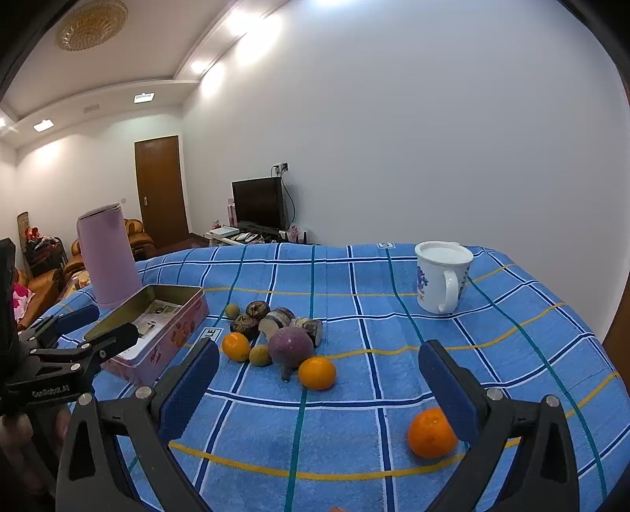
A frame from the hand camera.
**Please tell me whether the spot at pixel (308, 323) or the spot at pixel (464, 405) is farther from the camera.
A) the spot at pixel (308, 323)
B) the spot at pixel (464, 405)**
A

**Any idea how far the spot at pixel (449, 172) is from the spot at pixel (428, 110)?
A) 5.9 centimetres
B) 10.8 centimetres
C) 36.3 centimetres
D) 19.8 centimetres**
C

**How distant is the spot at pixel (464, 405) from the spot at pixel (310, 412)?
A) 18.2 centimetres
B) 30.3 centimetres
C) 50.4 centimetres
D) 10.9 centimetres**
A

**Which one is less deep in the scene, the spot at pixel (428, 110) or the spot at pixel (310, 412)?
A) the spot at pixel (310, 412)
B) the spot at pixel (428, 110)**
A

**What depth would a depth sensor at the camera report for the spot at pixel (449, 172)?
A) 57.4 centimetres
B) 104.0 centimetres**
B

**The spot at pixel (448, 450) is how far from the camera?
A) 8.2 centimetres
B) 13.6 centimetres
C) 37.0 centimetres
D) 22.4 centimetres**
B

